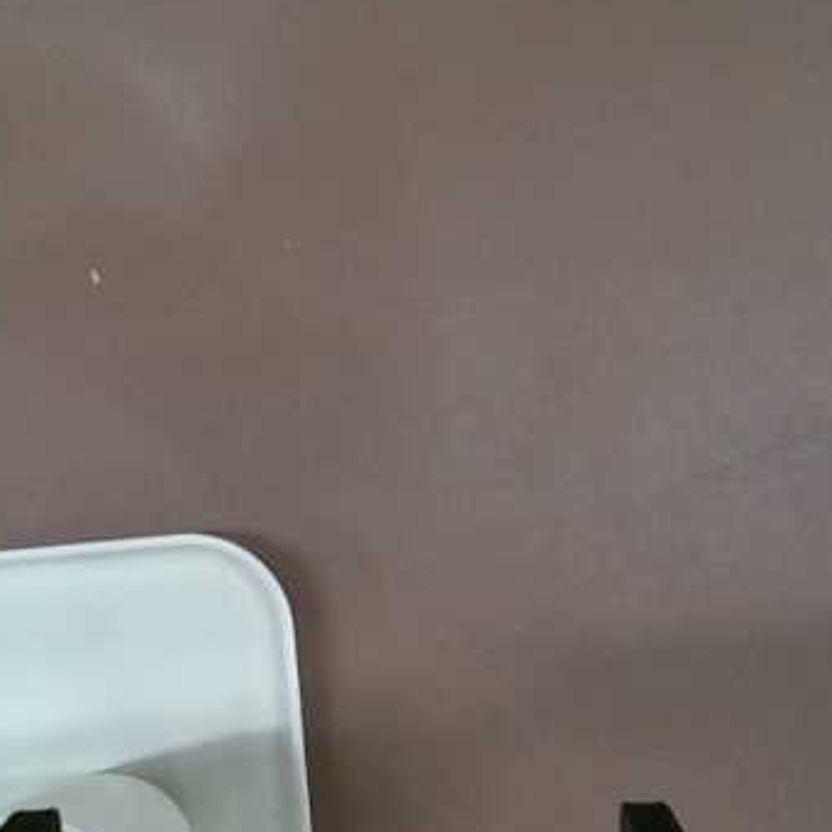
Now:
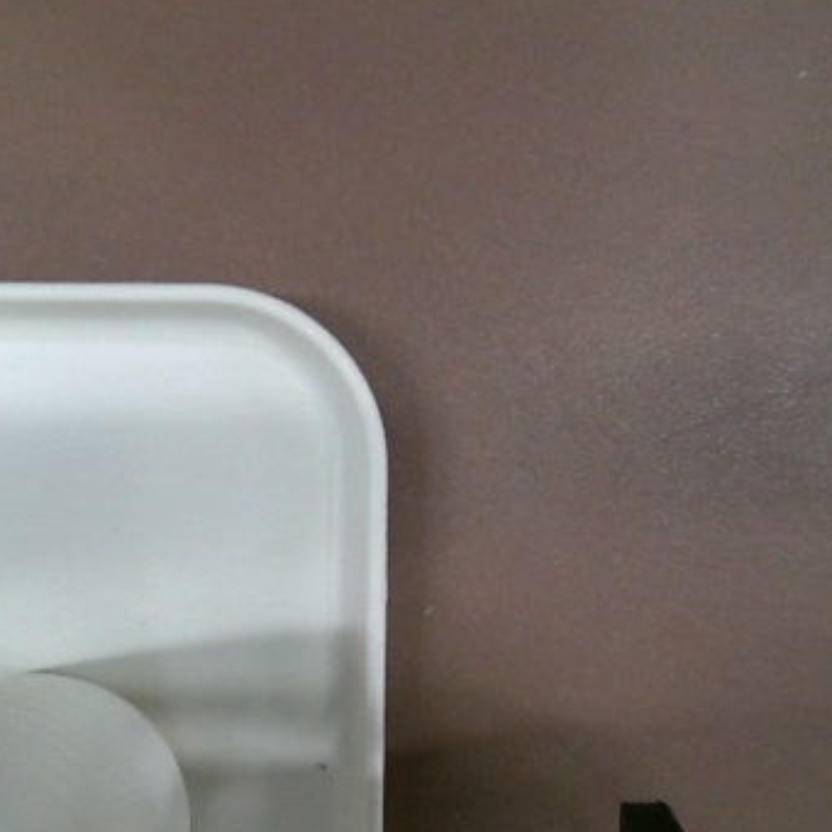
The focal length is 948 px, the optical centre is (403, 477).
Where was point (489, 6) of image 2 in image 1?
[330, 349]
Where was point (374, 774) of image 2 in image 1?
[305, 816]
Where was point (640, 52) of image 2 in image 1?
[422, 367]
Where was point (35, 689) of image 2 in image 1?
[96, 782]
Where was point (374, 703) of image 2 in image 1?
[301, 774]
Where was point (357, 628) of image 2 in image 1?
[287, 728]
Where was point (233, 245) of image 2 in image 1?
[192, 503]
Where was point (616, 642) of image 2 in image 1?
[445, 720]
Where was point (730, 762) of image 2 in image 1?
[524, 788]
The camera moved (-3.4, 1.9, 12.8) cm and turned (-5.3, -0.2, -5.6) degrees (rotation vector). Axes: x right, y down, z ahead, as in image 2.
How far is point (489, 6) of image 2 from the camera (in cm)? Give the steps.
Match in image 1: (330, 349)
Lens distortion: small
Without the rotation = (330, 349) rotated by (5.3, 0.2, 5.6) degrees = (349, 252)
Shift in y = 252 - 6 = 246 px
Pixels from centre = 252 - 477 = -225 px
Depth = (focal length * move down - pixels from centre * move ahead) / shift = (948 * 1.9 - (-225) * 12.8) / 246 = (1801.2 - (-2880)) / 246 = 4681.2 / 246 = 19.0 cm
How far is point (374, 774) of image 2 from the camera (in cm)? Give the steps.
Match in image 1: (305, 816)
Lens distortion: small
Without the rotation = (305, 816) rotated by (5.3, 0.2, 5.6) degrees = (283, 709)
Shift in x = 283 - 374 = -91 px
Pixels from centre = 283 - 403 = -120 px
Depth = (focal length * move right - pixels from centre * move ahead) / shift = (948 * (-3.4) - (-120) * 12.8) / (-91) = (-3223.2 - (-1536)) / (-91) = -1687.2 / (-91) = 18.5 cm
